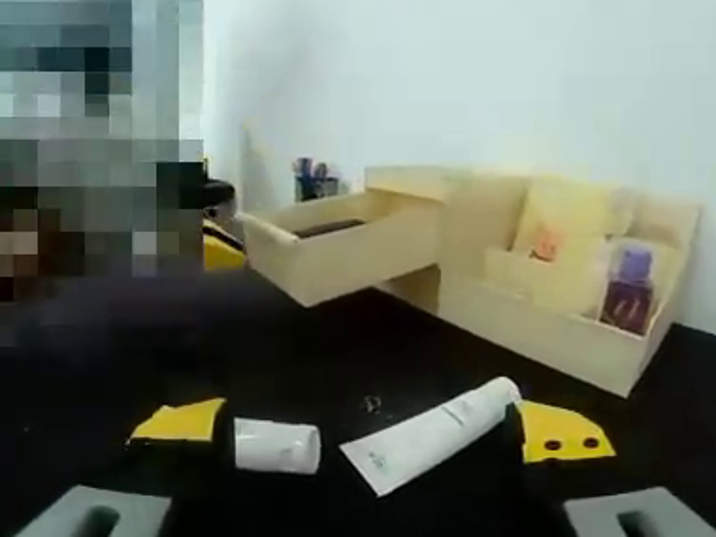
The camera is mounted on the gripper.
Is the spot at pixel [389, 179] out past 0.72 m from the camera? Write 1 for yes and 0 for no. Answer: 0
